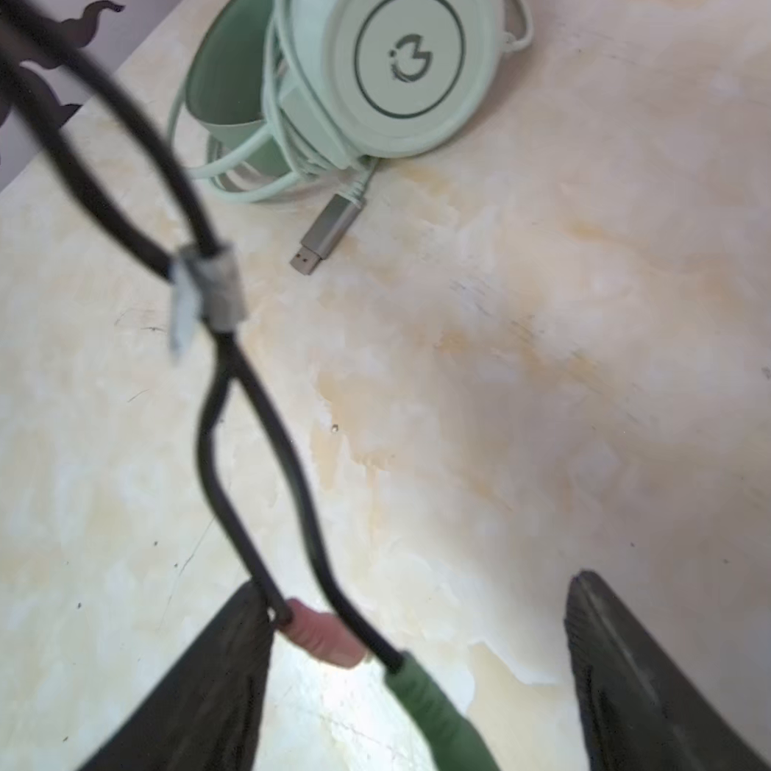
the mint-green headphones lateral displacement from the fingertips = left 24mm
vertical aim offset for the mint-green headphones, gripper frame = up 87mm
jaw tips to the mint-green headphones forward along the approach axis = 173mm
